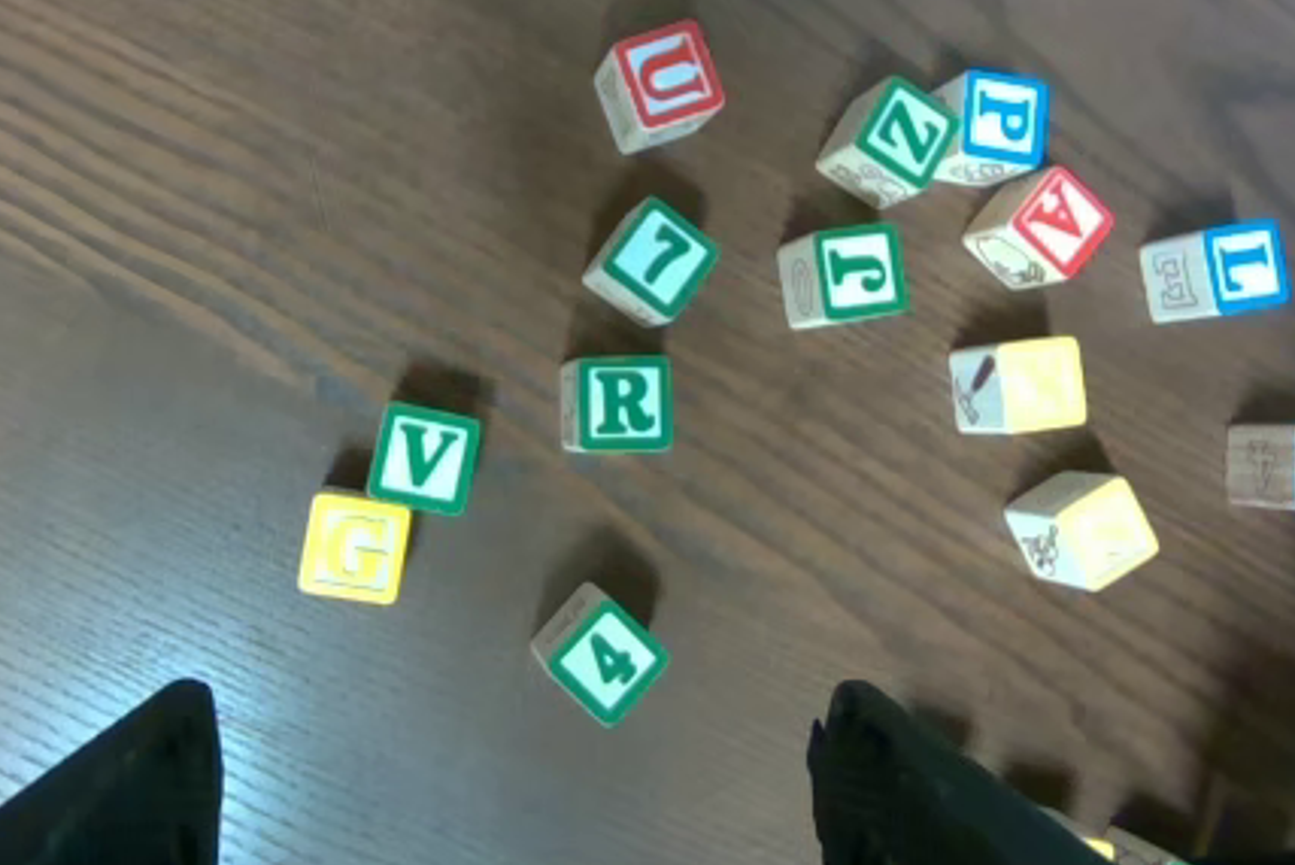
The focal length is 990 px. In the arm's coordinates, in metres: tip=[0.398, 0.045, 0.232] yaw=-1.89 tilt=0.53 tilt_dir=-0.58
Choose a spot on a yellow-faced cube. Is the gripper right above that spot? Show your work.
Yellow-faced cube: pixel (353, 550)
Going straight down, the gripper lands at: (400, 537)
Gap right in the picture ≈ -0.014 m
Gap up in the picture ≈ -0.005 m
Picture right, in the arm's axes = (cos(yaw), sin(yaw)) = (cos(-1.89), sin(-1.89)) = (-0.314, -0.949)
Picture up, in the arm's axes = (-sin(yaw), cos(yaw)) = (0.949, -0.314)
Move = gap right × picture right + gap up × picture up = -0.014 × (-0.314, -0.949) + (-0.005) × (0.949, -0.314) = (0.000, 0.015) m
Target = tip + move = (0.398, 0.045) + (0.000, 0.015) = (0.398, 0.060) m
Length of the move = √(0.000² + 0.015²) = 0.015 m
Lined up (within 0.02 m)? 0.015 < 0.02, so yes
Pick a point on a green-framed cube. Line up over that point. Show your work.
Green-framed cube: pixel (432, 438)
Going straight down, the gripper lands at: (400, 537)
Gap right in the picture ≈ 0.009 m
Gap up in the picture ≈ 0.030 m
Picture right, in the arm's axes = (cos(yaw), sin(yaw)) = (cos(-1.89), sin(-1.89)) = (-0.314, -0.949)
Picture up, in the arm's axes = (-sin(yaw), cos(yaw)) = (0.949, -0.314)
Move = gap right × picture right + gap up × picture up = 0.009 × (-0.314, -0.949) + 0.030 × (0.949, -0.314) = (0.026, -0.018) m
Target = tip + move = (0.398, 0.045) + (0.026, -0.018) = (0.424, 0.027) m
Length of the move = √(0.026² + (-0.018)²) = 0.032 m
Lined up before moving (within 0.02 m)? 0.032 ≥ 0.02, so no
